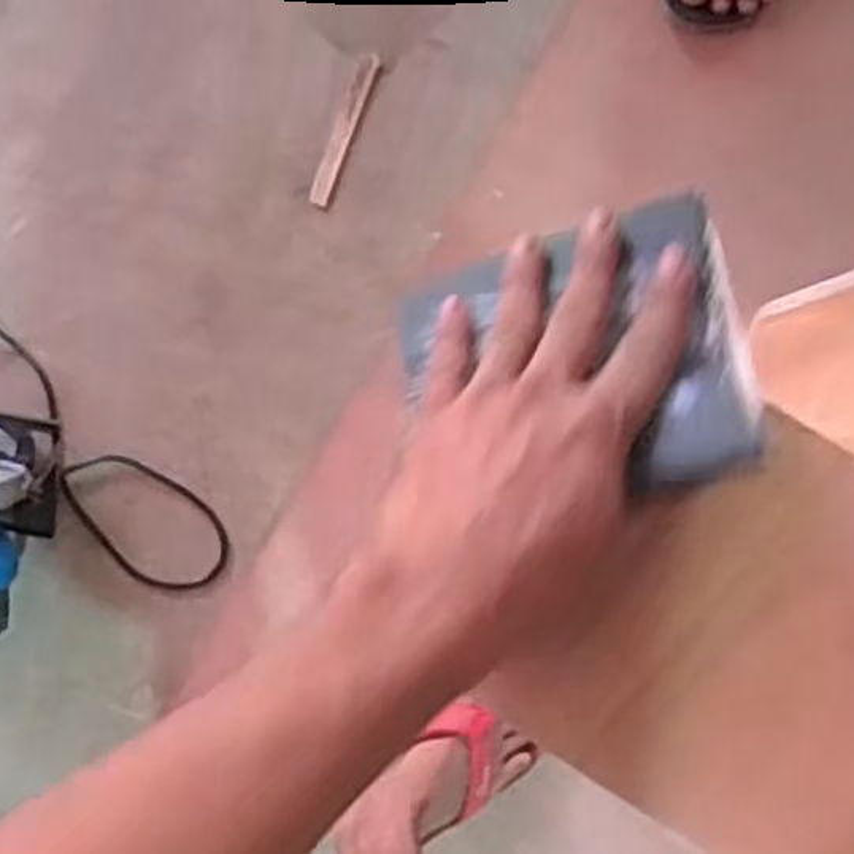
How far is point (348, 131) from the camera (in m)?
1.156
